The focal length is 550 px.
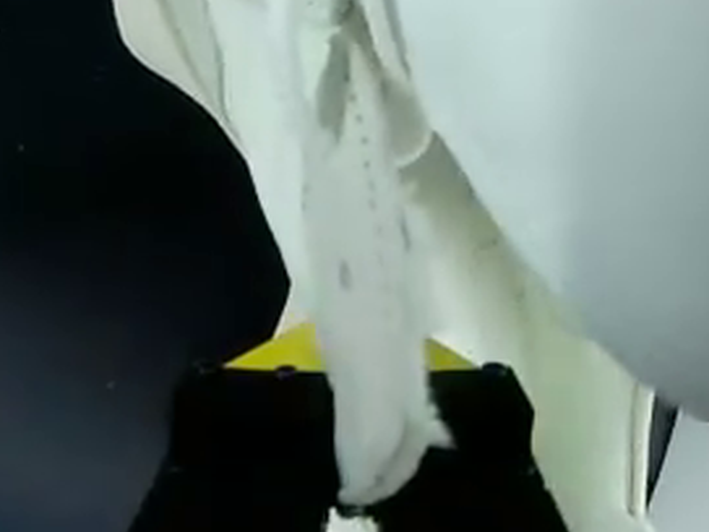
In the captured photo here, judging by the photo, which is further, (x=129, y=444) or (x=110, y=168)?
(x=129, y=444)

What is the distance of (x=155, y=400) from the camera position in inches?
8.00

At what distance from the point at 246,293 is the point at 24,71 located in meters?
0.11

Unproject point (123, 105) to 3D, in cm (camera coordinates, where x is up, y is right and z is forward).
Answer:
(4.8, -7.5, 16.0)

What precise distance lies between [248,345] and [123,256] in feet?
0.18

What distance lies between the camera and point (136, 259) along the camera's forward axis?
7.09 inches

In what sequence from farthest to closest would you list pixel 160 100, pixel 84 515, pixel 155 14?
pixel 84 515 > pixel 160 100 > pixel 155 14

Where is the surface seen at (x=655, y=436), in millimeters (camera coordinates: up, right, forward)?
(-122, 186, 303)

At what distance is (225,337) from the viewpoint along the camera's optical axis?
0.653ft

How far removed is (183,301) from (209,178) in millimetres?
46

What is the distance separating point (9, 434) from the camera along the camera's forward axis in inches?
7.70

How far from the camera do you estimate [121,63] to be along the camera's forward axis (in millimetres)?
154

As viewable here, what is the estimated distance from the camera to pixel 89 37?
0.15 meters

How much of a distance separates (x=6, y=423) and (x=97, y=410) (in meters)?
0.04

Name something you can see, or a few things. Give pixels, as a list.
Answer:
- shoe (546, 105)

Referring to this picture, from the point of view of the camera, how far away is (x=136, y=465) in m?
0.21

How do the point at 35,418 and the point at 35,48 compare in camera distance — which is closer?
the point at 35,48

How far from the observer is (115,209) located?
0.17 metres
